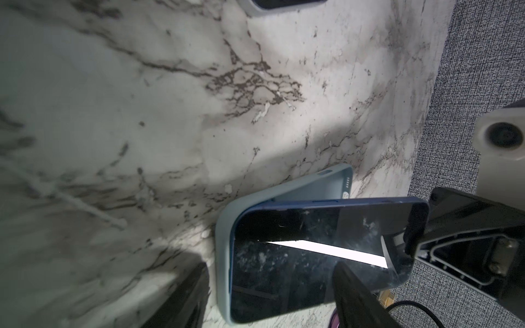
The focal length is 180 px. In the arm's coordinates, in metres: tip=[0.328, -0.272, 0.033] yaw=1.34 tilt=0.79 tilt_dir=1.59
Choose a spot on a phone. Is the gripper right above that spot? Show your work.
Phone: pixel (292, 239)
Spot straight below the gripper: (257, 265)
Offset right in the picture ≈ 0.021 m
Offset up in the picture ≈ 0.008 m
Picture right, in the arm's axes = (cos(yaw), sin(yaw)) = (cos(1.34), sin(1.34)) = (0.229, 0.973)
Picture up, in the arm's axes = (-sin(yaw), cos(yaw)) = (-0.973, 0.229)
Move = offset right * picture right + offset up * picture up = 0.021 * (0.229, 0.973) + 0.008 * (-0.973, 0.229) = (-0.003, 0.022) m
New position = tip + move = (0.328, -0.272) + (-0.003, 0.022) = (0.325, -0.250) m
Distance to move = sqrt((-0.003)^2 + 0.022^2) = 0.022 m
Lined up (within 0.02 m)? 0.022 >= 0.02, so no
